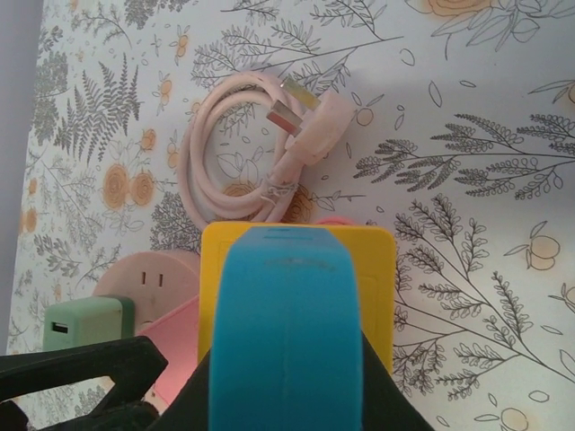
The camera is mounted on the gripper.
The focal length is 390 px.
The distance from the camera to the spot at 552,137 comes out to 6 inches.
In this image, the depth of the spot at 137,279 is roughly 9 inches.
The spot at 552,137 lies at a distance from the spot at 75,338 of about 9 inches.
The depth of the spot at 34,189 is 17 inches.
The distance from the camera to the spot at 365,27 is 8 inches.
The spot at 175,276 has a depth from the camera of 9 inches.
Judging by eye, the spot at 475,132 is 7 inches from the camera.
The distance between the lens and the spot at 75,338 is 7 inches.
